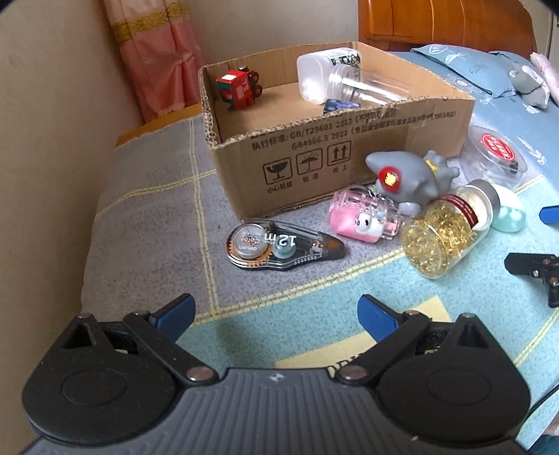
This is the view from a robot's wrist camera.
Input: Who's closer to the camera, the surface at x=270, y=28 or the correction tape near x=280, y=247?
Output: the correction tape near x=280, y=247
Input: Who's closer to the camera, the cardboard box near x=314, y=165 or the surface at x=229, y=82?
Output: the cardboard box near x=314, y=165
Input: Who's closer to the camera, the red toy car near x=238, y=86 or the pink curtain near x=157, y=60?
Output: the red toy car
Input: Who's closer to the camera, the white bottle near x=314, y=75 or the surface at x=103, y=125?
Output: the white bottle near x=314, y=75
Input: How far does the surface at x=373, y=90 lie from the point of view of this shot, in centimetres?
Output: ~22.9 centimetres
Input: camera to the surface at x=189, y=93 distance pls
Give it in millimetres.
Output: ~665 millimetres
